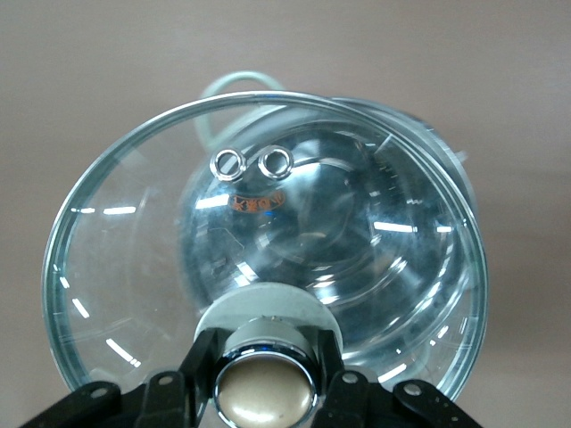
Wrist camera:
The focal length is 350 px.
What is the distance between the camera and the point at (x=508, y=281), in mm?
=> Roughly 425 mm from the viewpoint.
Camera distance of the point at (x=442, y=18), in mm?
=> About 346 mm.
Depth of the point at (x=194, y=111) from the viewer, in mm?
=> It's about 166 mm away.
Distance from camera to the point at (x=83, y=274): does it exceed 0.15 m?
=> yes
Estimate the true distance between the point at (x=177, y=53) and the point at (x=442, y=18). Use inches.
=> ~10.7 in
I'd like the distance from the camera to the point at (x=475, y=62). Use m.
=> The depth is 0.357 m.
